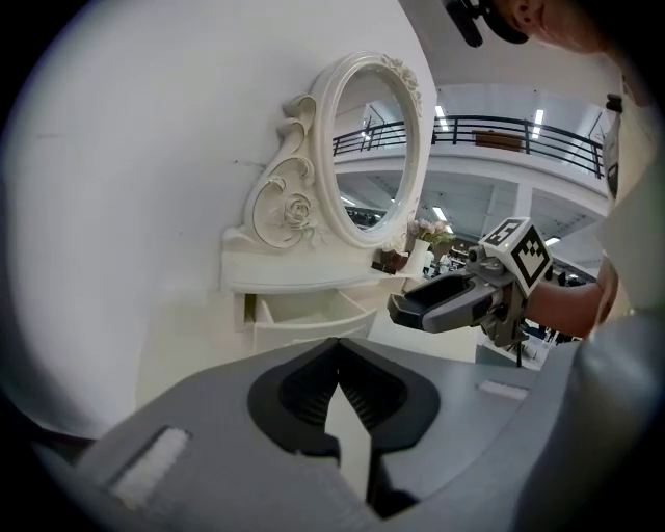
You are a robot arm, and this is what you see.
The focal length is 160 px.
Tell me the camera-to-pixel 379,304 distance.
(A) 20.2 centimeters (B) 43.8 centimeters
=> B
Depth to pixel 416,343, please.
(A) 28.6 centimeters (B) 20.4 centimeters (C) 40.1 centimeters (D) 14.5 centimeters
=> A
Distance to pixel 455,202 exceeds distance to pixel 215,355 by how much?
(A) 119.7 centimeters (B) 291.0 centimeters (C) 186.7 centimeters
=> B
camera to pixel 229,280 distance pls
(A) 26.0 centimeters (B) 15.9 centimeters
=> B
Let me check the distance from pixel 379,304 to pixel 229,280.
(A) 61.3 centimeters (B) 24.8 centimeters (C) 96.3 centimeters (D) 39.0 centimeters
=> D
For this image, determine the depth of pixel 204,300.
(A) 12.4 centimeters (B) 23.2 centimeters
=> B
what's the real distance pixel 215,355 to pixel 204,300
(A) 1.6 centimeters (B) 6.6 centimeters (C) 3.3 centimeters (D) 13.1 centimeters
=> D
